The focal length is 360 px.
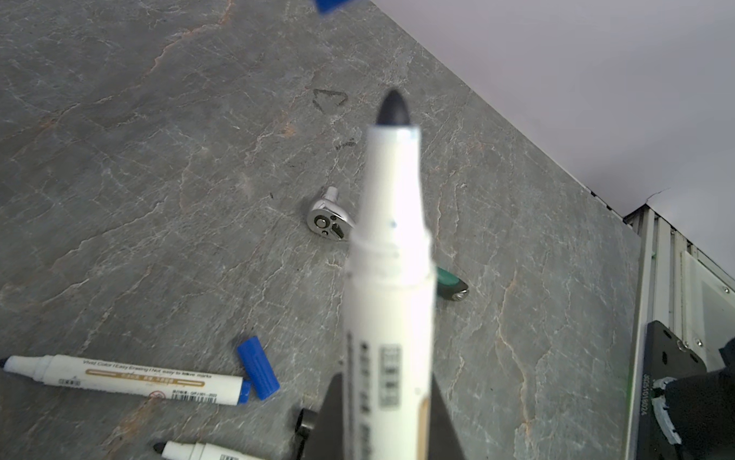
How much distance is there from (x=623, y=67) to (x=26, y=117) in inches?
25.62

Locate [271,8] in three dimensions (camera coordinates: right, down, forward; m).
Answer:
(-0.120, -0.263, 0.440)

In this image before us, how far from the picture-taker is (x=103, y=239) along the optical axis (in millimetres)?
247

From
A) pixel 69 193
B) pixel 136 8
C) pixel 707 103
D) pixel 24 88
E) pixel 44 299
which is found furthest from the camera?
pixel 707 103

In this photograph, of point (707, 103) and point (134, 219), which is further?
point (707, 103)

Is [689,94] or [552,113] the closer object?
[689,94]

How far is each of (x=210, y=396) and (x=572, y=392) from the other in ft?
0.98

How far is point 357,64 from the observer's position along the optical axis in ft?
1.49

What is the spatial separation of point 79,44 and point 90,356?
0.25 m

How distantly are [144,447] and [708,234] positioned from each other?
718 mm

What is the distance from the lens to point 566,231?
1.471 ft

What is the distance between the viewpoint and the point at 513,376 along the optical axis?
12.60 inches

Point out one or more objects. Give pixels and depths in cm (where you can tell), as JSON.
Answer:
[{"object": "white pen", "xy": [385, 296]}, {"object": "blue cap", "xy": [258, 369], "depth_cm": 23.8}]

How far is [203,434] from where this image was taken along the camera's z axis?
22.3cm

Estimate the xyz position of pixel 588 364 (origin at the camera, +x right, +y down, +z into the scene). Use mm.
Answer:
(210, 117, 358)

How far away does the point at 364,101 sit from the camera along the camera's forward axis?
1.383 feet

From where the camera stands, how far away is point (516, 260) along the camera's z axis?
39.0cm

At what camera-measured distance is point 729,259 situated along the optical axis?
1.783 ft
